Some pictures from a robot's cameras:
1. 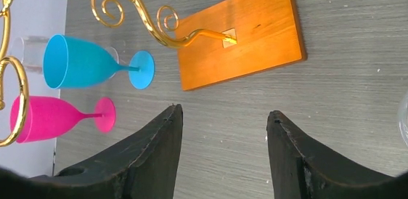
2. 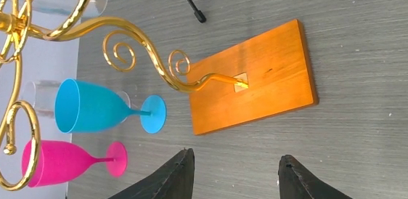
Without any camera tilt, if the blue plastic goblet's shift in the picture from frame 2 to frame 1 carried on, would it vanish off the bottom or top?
top
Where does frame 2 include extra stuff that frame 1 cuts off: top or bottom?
top
